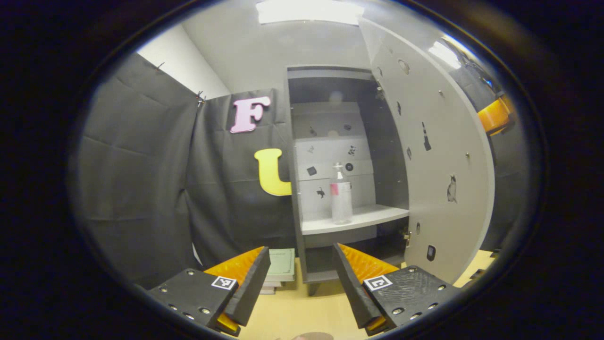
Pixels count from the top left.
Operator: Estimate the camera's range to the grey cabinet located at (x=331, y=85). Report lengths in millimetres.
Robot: 539 millimetres
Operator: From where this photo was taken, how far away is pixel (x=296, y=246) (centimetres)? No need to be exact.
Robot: 83 centimetres
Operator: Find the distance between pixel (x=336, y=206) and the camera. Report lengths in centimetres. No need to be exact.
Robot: 44 centimetres
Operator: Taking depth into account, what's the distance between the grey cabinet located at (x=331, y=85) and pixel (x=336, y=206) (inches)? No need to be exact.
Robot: 22 inches
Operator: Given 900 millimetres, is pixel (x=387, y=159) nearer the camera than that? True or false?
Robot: True
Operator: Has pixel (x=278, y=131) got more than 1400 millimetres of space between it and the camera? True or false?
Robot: False
